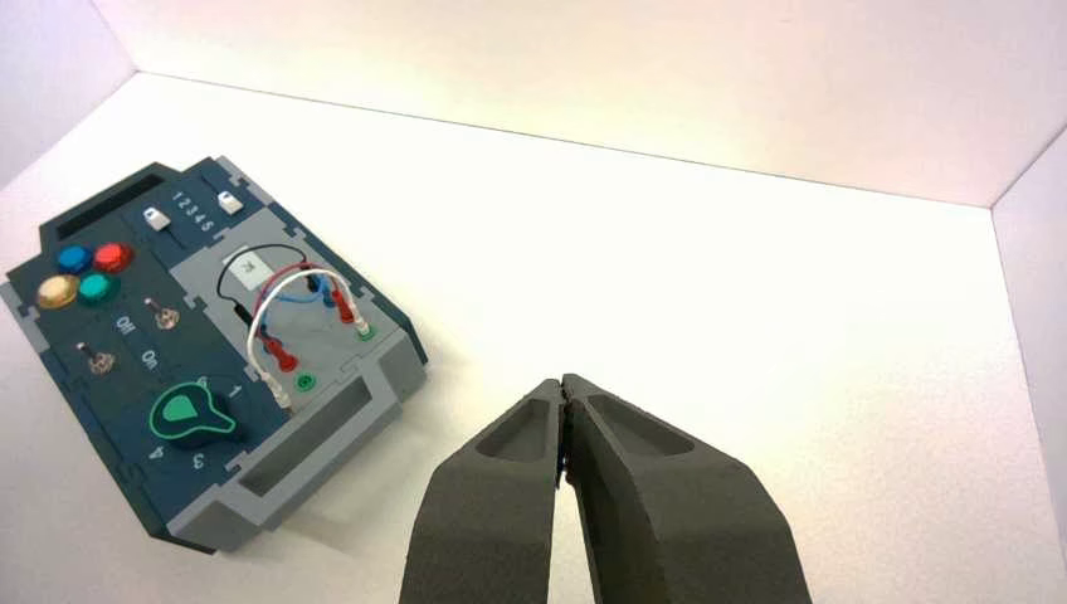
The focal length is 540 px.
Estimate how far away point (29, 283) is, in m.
0.46
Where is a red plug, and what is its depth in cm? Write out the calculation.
Location: (287, 361)
Endpoints: (264, 340), (294, 369)
Size in the image = √((294 − 264)² + (369 − 340)²) = 42 px
Physical size ≈ 3.2 cm
Distance = focal length × physical size / size in the image = 540 × 3.2 / 42 = 41.1 cm
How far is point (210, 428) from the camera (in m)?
0.36
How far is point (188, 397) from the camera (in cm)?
37.1
